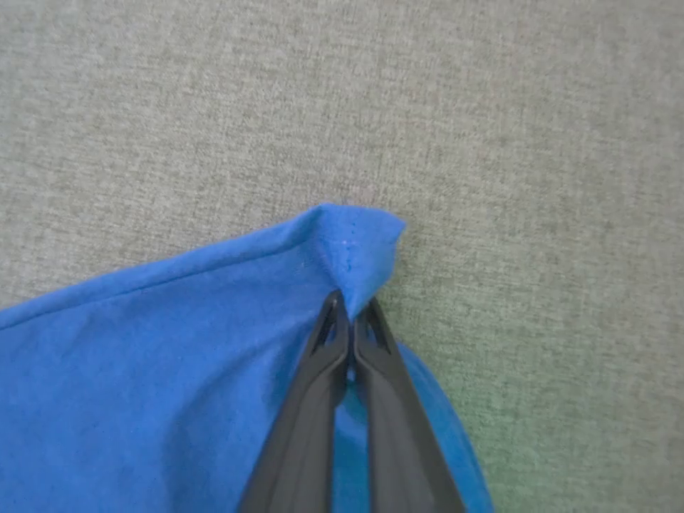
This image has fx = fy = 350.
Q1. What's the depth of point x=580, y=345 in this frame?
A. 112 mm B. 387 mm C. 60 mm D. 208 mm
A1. A

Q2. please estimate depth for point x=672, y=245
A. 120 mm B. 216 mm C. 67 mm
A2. A

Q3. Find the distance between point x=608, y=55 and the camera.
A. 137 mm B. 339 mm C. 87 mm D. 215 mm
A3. A

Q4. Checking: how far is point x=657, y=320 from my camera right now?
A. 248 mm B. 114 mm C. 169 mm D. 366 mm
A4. B

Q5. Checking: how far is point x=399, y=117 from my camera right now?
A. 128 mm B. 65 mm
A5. A

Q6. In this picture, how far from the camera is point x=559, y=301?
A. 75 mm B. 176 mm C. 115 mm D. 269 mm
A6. C

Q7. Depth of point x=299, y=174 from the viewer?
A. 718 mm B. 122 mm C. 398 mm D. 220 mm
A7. B

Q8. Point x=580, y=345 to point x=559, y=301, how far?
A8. 16 mm

